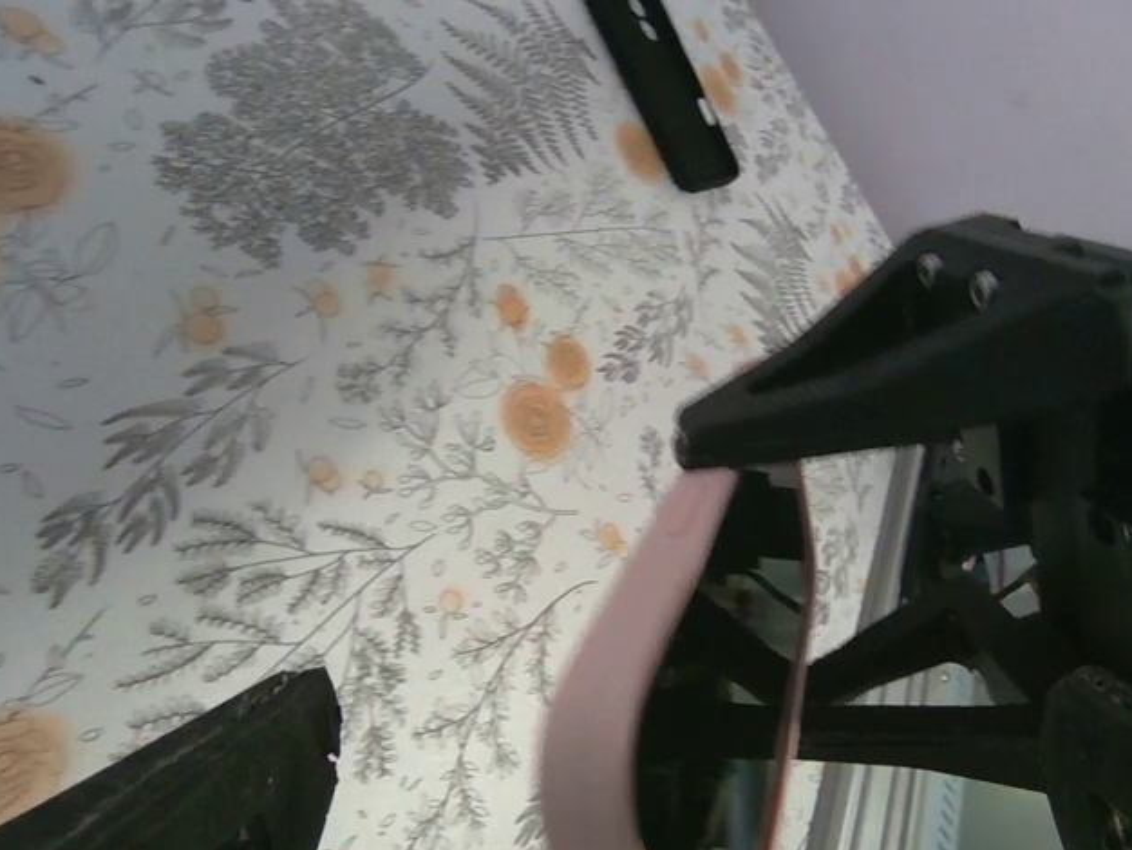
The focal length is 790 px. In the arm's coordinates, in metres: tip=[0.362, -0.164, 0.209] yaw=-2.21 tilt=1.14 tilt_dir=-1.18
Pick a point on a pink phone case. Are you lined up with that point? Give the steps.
Pink phone case: pixel (604, 686)
Spot straight below the gripper: (649, 719)
Offset right in the picture ≈ -0.006 m
Offset up in the picture ≈ 0.004 m
Picture right, in the arm's axes = (cos(yaw), sin(yaw)) = (cos(-2.21), sin(-2.21)) = (-0.597, -0.803)
Picture up, in the arm's axes = (-sin(yaw), cos(yaw)) = (0.803, -0.597)
Move = offset right · picture right + offset up · picture up = -0.006 · (-0.597, -0.803) + 0.004 · (0.803, -0.597) = (0.007, 0.002) m
Target = tip + move = (0.362, -0.164) + (0.007, 0.002) = (0.369, -0.162) m
Distance to move = √(0.007² + 0.002²) = 0.007 m
Lined up (within 0.02 m)? 0.007 < 0.02, so yes
